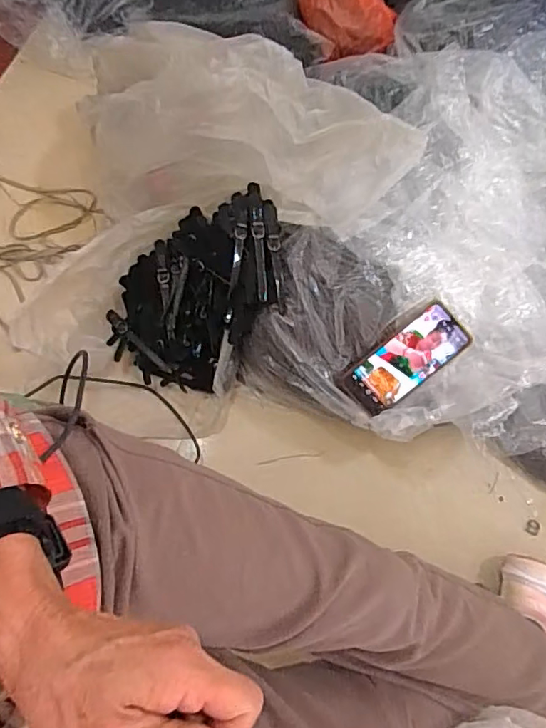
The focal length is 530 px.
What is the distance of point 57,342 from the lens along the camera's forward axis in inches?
29.01

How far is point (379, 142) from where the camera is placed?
0.66 m

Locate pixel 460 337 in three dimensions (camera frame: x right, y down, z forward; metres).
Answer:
(0.239, -0.034, 0.679)

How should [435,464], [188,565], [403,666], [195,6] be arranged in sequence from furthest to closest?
[195,6], [435,464], [403,666], [188,565]

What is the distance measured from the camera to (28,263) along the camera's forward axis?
887mm

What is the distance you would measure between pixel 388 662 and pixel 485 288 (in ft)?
1.45

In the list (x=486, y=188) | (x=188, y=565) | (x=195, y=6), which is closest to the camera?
(x=188, y=565)

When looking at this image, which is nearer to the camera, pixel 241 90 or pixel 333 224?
pixel 241 90

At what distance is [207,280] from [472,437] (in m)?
0.41

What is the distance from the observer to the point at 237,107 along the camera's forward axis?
62.9cm

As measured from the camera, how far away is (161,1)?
965 millimetres

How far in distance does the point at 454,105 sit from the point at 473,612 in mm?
589

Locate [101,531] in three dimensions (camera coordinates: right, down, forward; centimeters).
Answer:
(-13.5, 13.2, 42.0)

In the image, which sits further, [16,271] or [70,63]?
[70,63]

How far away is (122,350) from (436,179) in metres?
0.51

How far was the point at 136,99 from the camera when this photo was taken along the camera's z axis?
0.69 metres

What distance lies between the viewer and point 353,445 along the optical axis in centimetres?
81.2

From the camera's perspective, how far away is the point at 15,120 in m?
0.96

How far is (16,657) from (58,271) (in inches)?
22.78

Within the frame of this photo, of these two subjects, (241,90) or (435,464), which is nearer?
(241,90)

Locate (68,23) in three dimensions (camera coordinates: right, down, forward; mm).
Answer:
(-375, -626, 981)

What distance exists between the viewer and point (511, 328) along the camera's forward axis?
2.116ft
